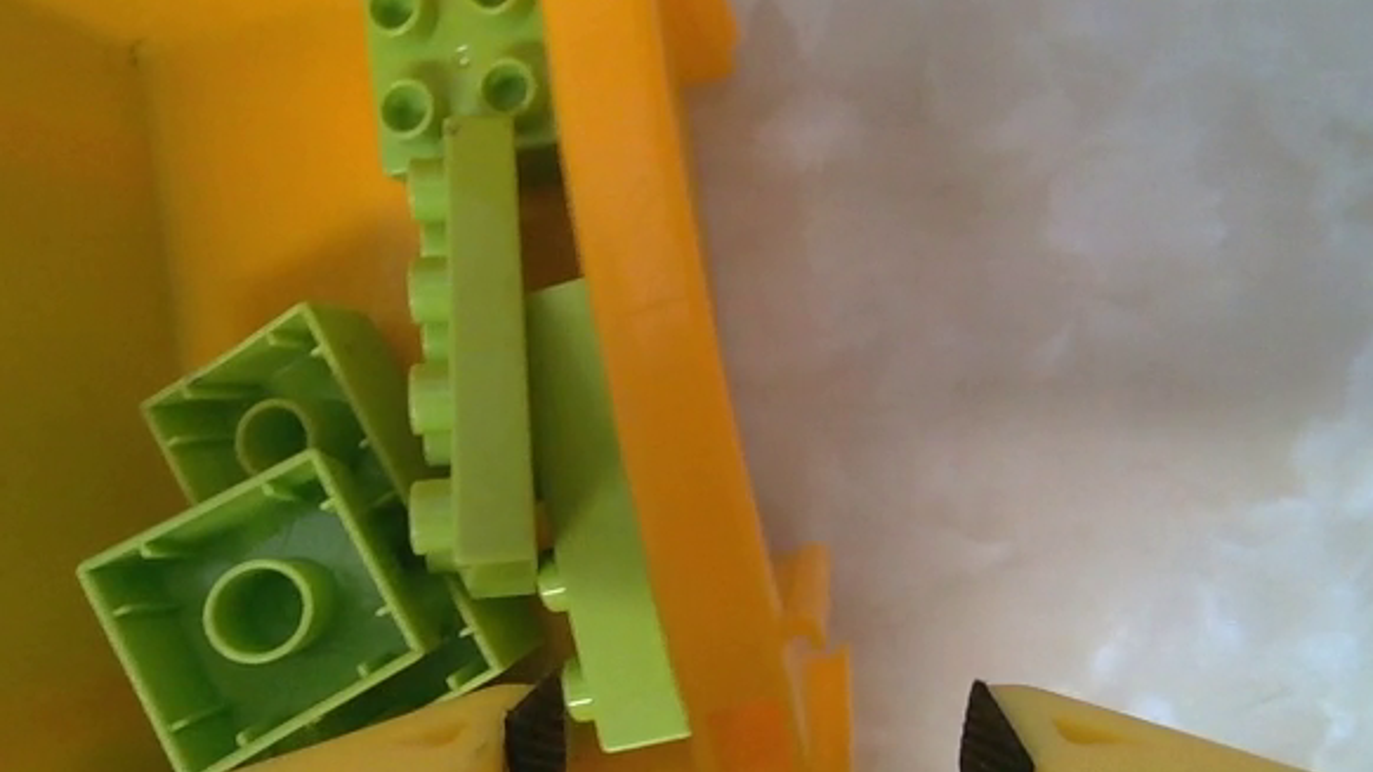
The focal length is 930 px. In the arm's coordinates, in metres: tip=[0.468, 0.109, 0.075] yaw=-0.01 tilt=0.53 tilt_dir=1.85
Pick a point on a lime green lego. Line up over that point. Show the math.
Lime green lego: pixel (621, 688)
Where the gripper would land: (761, 731)
Error right in the image ≈ -0.024 m
Error up in the image ≈ -0.004 m
Image right, in the arm's axes = (cos(yaw), sin(yaw)) = (cos(-0.01), sin(-0.01)) = (1.000, -0.010)
Image up, in the arm's axes = (-sin(yaw), cos(yaw)) = (0.010, 1.000)
Move = error right × image right + error up × image up = -0.024 × (1.000, -0.010) + (-0.004) × (0.010, 1.000) = (-0.024, -0.004) m
Goal = tip + move = (0.468, 0.109) + (-0.024, -0.004) = (0.444, 0.105) m
Distance to move = √((-0.024)² + (-0.004)²) = 0.024 m
Lined up before moving (within 0.02 m)? 0.024 ≥ 0.02, so no
